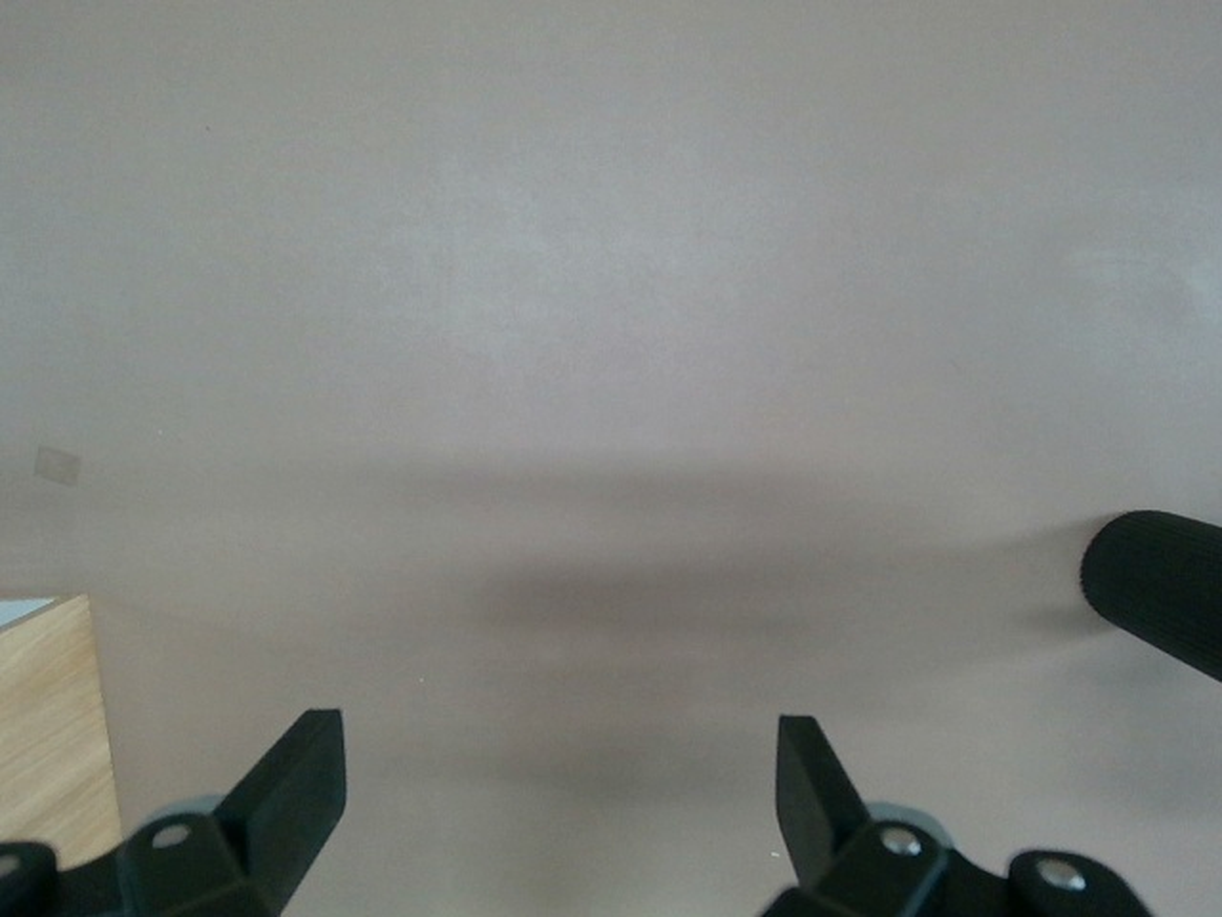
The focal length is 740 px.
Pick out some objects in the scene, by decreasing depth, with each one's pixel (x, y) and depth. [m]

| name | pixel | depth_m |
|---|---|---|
| light wooden box | [56, 761] | 0.508 |
| black cylinder | [1156, 575] | 0.491 |

